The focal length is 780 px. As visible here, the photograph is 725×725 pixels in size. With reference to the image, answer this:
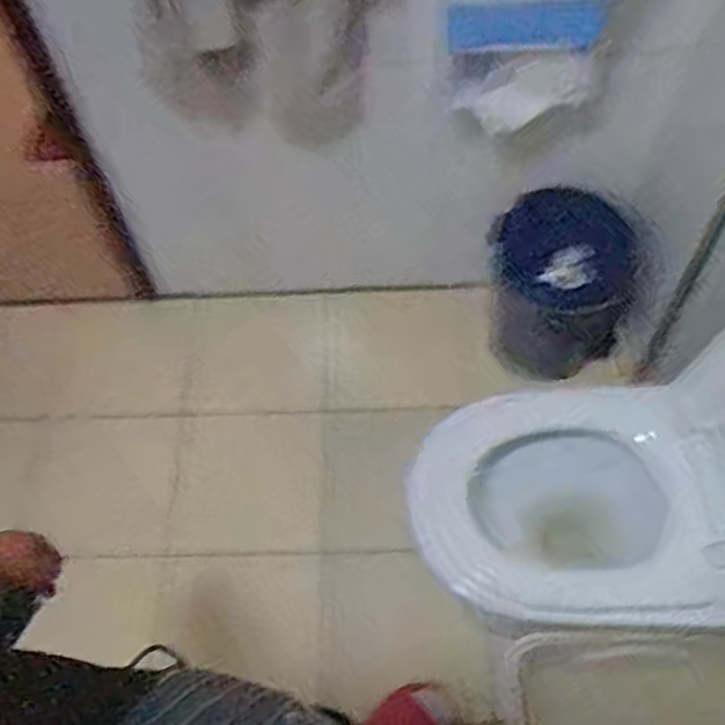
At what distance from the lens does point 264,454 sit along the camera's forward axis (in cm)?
157.9

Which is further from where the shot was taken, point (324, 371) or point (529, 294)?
point (324, 371)

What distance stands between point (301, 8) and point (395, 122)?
251mm

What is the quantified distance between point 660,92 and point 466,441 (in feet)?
2.256

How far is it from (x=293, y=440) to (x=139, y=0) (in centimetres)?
89.6

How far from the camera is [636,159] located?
146.6cm

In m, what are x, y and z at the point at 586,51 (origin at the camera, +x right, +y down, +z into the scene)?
(0.309, -0.429, 1.073)

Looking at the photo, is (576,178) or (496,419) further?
(576,178)

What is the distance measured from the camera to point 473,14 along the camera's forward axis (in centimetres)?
104.0

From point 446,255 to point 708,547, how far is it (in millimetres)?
774

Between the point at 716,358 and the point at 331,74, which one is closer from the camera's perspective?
the point at 716,358

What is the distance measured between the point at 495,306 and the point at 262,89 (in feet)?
2.103

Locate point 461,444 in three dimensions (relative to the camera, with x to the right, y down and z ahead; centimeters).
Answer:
(15.1, 12.4, 118.4)

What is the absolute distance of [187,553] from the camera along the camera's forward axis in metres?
1.461

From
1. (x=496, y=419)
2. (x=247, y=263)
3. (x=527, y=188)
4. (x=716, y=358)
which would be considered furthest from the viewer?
(x=247, y=263)

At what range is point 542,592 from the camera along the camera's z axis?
111.6 centimetres

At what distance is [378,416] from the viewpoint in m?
1.593

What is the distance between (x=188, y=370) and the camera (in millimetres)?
1677

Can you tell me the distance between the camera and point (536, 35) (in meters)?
1.048

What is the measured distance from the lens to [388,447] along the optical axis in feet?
5.019

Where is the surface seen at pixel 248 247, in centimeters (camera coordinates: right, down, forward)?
(-22.6, -22.8, 154.3)

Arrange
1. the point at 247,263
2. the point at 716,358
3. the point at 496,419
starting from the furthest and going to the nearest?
the point at 247,263, the point at 496,419, the point at 716,358

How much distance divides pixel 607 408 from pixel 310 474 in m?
0.618
